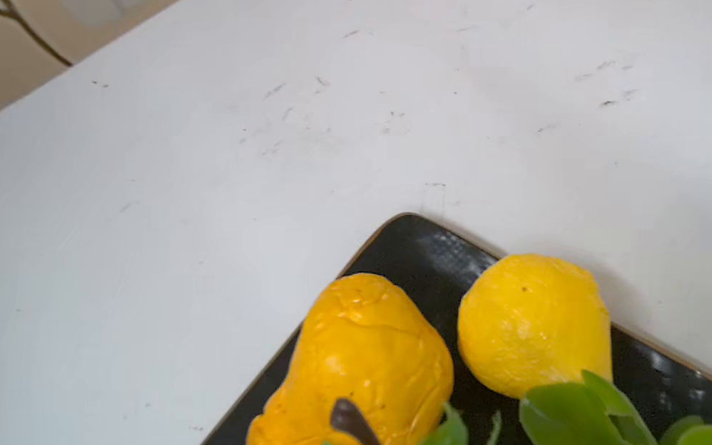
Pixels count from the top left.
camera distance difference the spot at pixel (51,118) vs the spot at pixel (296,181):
3 inches
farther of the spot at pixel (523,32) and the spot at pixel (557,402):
the spot at pixel (523,32)
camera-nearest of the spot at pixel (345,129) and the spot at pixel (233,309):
the spot at pixel (233,309)
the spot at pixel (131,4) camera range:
19 inches
